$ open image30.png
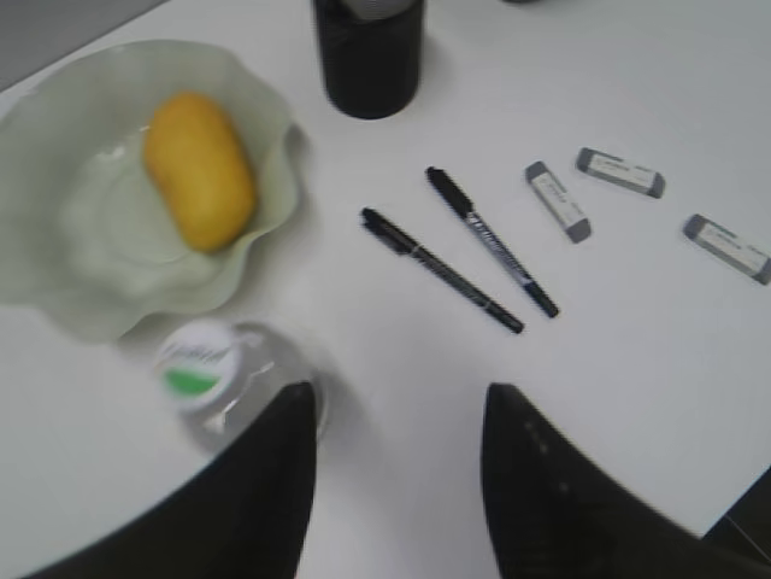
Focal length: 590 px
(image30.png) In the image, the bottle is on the left.
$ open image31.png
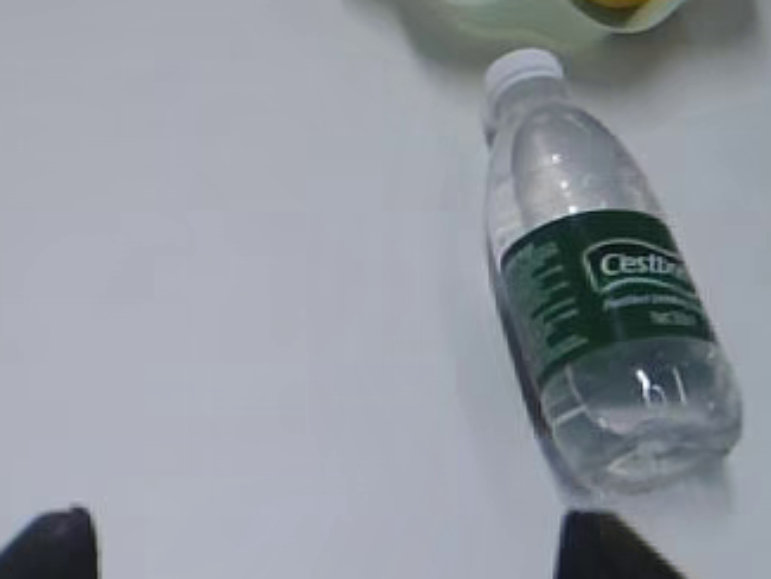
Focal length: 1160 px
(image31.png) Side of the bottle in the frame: right.
